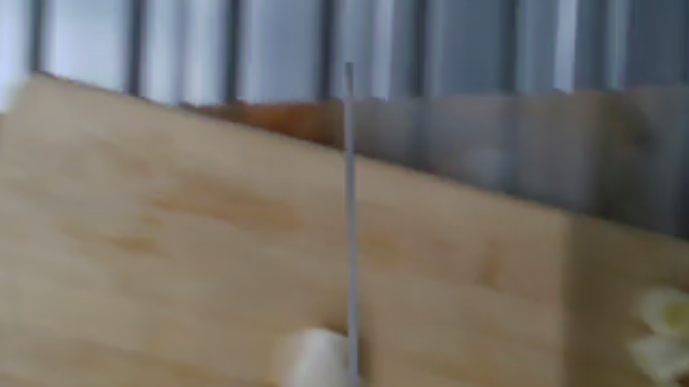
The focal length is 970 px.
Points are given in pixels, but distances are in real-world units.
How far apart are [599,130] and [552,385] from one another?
0.112m

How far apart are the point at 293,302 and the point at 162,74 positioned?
11.1 centimetres

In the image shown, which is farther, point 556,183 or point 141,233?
point 556,183

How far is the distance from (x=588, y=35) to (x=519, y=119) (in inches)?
1.89

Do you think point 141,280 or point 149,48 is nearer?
point 141,280

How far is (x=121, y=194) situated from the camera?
0.388 meters

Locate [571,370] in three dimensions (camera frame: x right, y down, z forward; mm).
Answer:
(93, 73, 394)

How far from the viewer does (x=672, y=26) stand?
0.424 meters

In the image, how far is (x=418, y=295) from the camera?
0.392 meters

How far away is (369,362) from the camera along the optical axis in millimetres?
390

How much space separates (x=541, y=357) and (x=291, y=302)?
0.344 feet

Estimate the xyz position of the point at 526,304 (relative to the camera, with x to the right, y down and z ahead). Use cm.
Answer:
(7.5, 4.5, 39.4)

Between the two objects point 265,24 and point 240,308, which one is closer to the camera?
point 240,308

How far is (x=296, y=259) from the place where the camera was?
1.281 ft

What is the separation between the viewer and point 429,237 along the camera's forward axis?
1.293 ft

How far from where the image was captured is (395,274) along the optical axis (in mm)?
392

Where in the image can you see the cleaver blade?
(352, 287)

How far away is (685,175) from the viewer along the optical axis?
16.48 inches
